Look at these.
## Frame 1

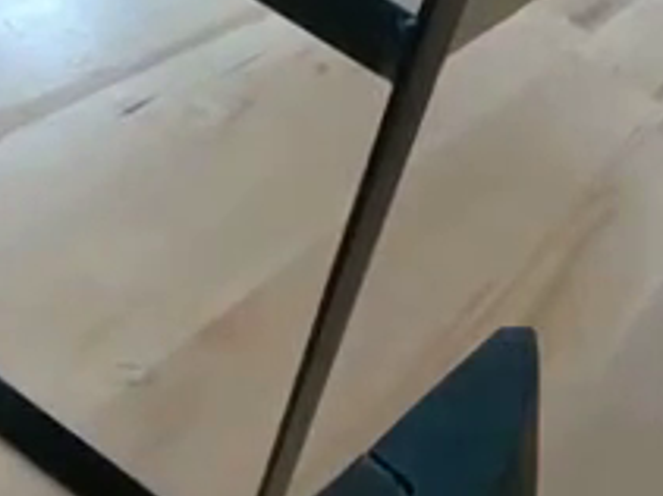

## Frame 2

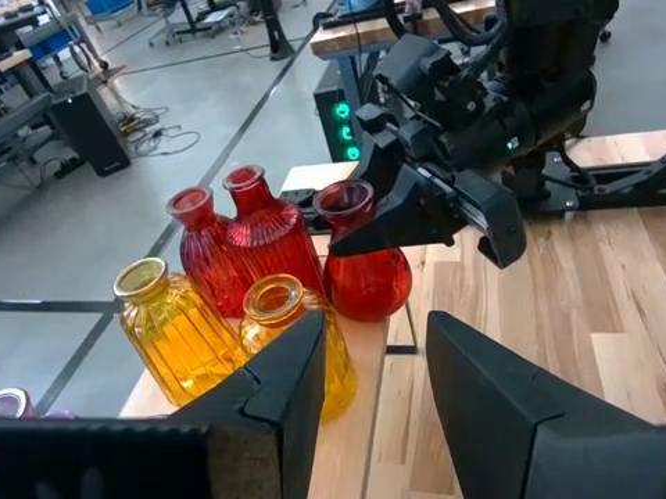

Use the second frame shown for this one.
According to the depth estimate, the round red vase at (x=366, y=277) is 32.5 centimetres from the camera.
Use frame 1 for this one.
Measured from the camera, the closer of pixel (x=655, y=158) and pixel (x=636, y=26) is pixel (x=655, y=158).
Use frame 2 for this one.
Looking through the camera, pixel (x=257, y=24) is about 538.8 centimetres away.
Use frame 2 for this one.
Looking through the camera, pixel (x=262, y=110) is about 362.2 centimetres away.
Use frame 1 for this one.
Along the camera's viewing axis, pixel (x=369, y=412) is 27.0 centimetres out.
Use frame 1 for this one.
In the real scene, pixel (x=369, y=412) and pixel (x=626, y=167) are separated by 16.3 centimetres, point to point.
